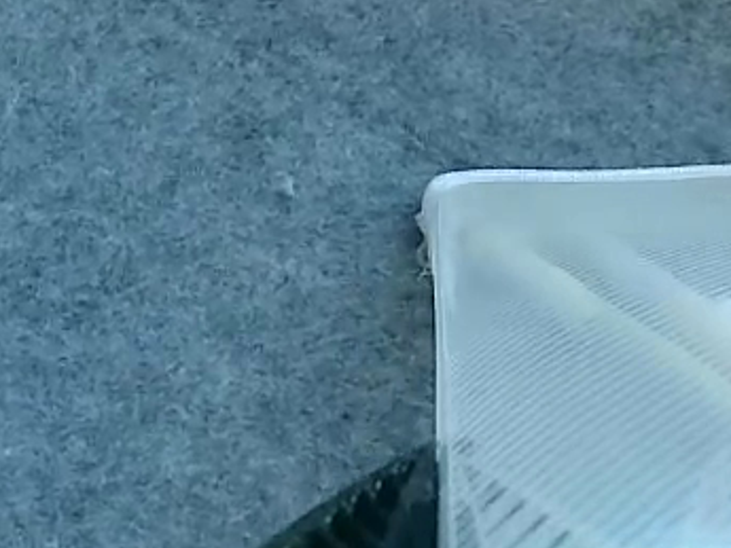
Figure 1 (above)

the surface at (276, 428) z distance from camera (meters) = 0.26
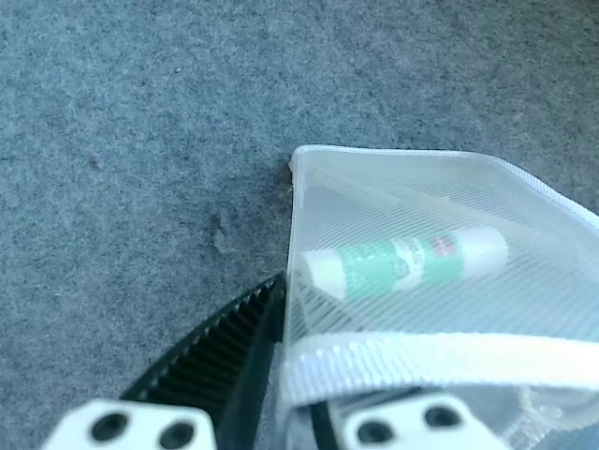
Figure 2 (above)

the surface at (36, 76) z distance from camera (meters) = 0.28
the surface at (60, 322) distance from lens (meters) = 0.24
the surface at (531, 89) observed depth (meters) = 0.32
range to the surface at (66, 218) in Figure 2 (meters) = 0.26
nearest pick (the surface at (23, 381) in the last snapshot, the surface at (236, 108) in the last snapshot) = surface at (23, 381) in the last snapshot
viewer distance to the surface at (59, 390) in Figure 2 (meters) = 0.23
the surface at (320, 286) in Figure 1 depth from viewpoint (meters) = 0.27
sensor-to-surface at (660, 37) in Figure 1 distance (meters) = 0.28
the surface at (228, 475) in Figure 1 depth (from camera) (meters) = 0.26
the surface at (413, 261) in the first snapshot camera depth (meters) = 0.27
